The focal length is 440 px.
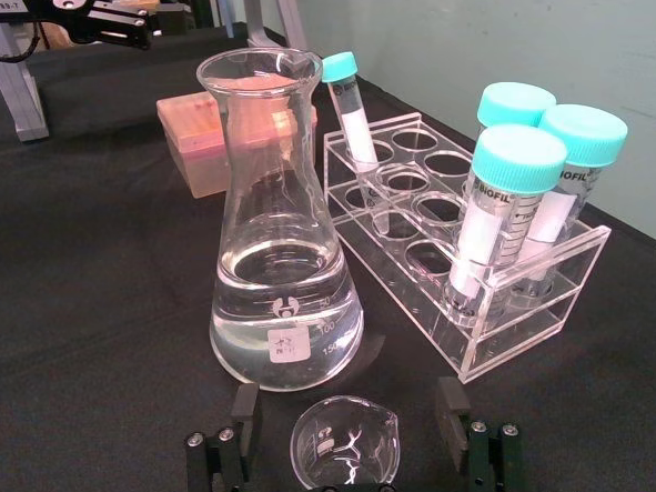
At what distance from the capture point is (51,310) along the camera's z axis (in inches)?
10.47

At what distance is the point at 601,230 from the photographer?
0.204 m

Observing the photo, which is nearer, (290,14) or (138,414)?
(138,414)

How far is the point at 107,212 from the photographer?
34.0 cm

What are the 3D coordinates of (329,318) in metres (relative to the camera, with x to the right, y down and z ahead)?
(0.001, 0.034, 0.204)

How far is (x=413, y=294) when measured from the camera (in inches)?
10.28

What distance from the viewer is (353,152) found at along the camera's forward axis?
0.885 ft

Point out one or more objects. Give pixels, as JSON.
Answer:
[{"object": "small glass beaker", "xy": [344, 450]}]

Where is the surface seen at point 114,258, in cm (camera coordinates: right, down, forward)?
(-14.7, 0.8, 30.1)

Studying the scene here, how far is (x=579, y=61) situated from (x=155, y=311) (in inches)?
23.88

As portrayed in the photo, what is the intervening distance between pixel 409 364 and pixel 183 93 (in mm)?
431

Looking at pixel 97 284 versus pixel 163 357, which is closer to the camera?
pixel 163 357

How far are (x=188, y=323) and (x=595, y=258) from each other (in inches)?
8.68

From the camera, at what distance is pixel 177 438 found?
0.673 feet

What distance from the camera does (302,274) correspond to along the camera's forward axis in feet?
0.628

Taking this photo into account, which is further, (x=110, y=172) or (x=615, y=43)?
(x=615, y=43)

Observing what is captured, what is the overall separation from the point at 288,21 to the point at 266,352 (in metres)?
0.455

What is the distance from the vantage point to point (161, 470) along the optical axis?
194 mm
